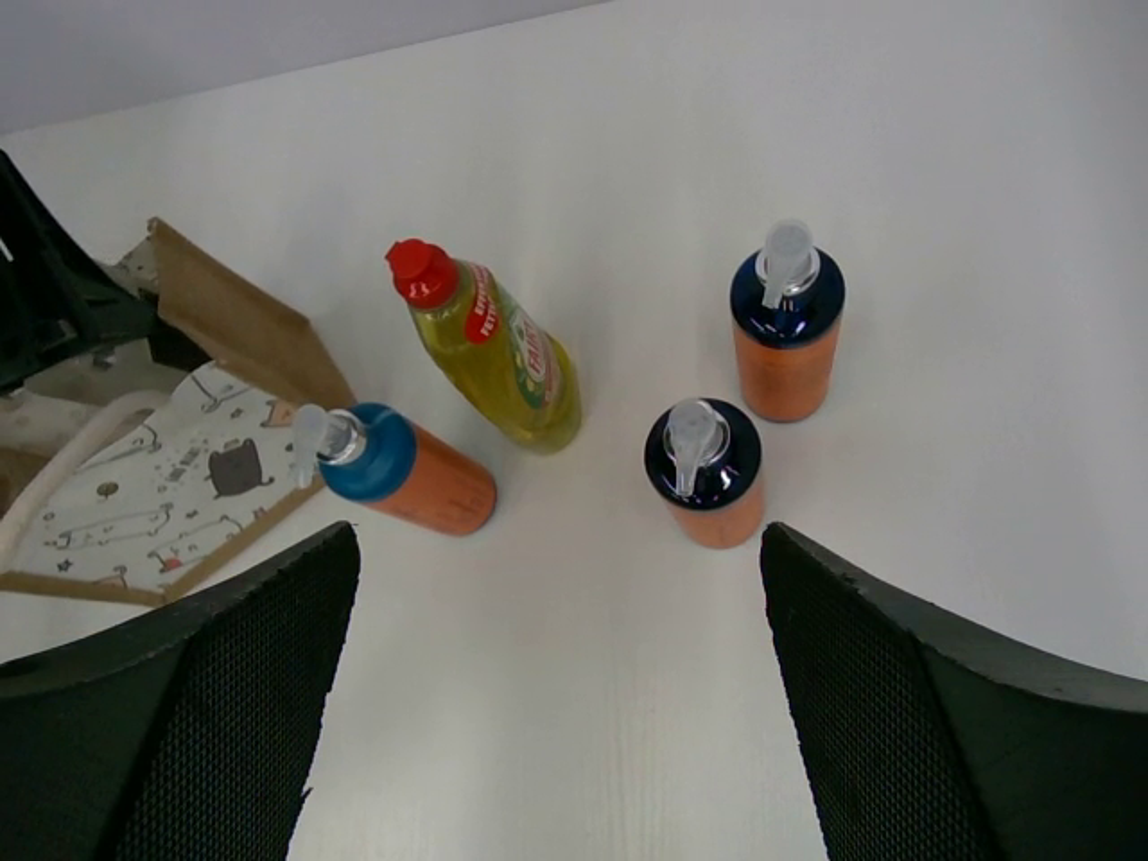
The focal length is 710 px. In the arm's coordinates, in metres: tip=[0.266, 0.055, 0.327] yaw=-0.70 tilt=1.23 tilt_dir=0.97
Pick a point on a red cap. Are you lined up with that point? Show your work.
Red cap: pixel (424, 273)
Going straight down, the gripper lands at: (696, 633)
Gap right in the picture: about -0.096 m
Gap up in the picture: about 0.147 m
Picture right, in the arm's axes = (cos(yaw), sin(yaw)) = (cos(-0.70), sin(-0.70)) = (0.765, -0.644)
Picture up, in the arm's axes = (-sin(yaw), cos(yaw)) = (0.644, 0.765)
Move = gap right * picture right + gap up * picture up = -0.096 * (0.765, -0.644) + 0.147 * (0.644, 0.765) = (0.021, 0.174) m
Goal = tip + move = (0.266, 0.055) + (0.021, 0.174) = (0.287, 0.229) m
Length of the move = sqrt(0.021^2 + 0.174^2) = 0.175 m
Lined up (within 0.02 m)? 0.175 >= 0.02, so no
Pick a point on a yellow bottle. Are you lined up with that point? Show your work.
Yellow bottle: pixel (499, 359)
Going straight down, the gripper lands at: (696, 633)
Gap right in the picture: about -0.085 m
Gap up in the picture: about 0.134 m
Picture right, in the arm's axes = (cos(yaw), sin(yaw)) = (cos(-0.70), sin(-0.70)) = (0.765, -0.644)
Picture up, in the arm's axes = (-sin(yaw), cos(yaw)) = (0.644, 0.765)
Move = gap right * picture right + gap up * picture up = -0.085 * (0.765, -0.644) + 0.134 * (0.644, 0.765) = (0.021, 0.157) m
Goal = tip + move = (0.266, 0.055) + (0.021, 0.157) = (0.287, 0.212) m
Length of the move = sqrt(0.021^2 + 0.157^2) = 0.158 m
Lined up (within 0.02 m)? 0.158 >= 0.02, so no
